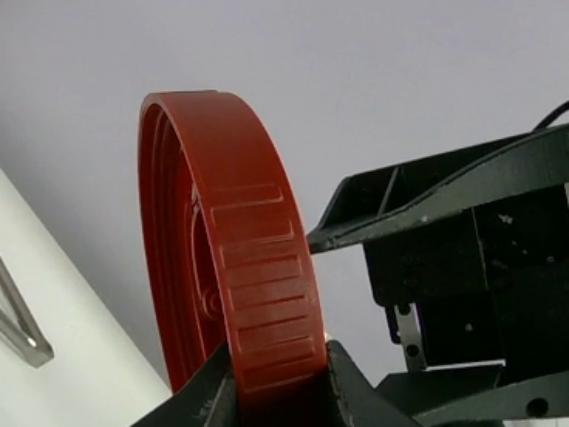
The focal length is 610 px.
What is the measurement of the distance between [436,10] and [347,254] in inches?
13.05

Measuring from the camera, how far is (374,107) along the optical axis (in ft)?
2.679

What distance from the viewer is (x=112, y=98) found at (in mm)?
861

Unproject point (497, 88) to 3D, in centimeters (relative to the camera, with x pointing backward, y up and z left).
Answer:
(-79.3, 15.7, -27.1)

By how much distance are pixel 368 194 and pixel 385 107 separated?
23.36 inches

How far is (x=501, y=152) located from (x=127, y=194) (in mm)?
730

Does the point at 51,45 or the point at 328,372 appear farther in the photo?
the point at 51,45

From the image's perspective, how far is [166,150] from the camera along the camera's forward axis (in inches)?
7.38

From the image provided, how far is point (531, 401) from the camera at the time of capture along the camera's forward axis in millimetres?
225

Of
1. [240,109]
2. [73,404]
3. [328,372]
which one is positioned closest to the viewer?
[328,372]

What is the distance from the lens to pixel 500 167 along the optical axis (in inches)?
8.69

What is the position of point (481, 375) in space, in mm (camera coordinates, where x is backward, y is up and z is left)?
(-231, -63, -77)

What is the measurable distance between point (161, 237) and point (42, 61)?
2.457 feet

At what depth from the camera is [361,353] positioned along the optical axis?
854mm

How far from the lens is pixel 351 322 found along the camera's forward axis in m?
0.851

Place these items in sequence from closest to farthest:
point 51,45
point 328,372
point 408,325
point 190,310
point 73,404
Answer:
point 328,372 < point 190,310 < point 408,325 < point 73,404 < point 51,45

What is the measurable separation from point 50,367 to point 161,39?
452mm

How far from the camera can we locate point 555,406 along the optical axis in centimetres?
22.3

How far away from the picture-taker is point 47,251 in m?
0.824

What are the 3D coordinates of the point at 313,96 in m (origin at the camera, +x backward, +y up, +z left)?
(-0.825, 0.153, -0.038)

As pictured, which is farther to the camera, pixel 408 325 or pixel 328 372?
pixel 408 325

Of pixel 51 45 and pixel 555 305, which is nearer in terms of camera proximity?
pixel 555 305

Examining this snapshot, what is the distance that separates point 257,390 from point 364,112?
0.743 metres
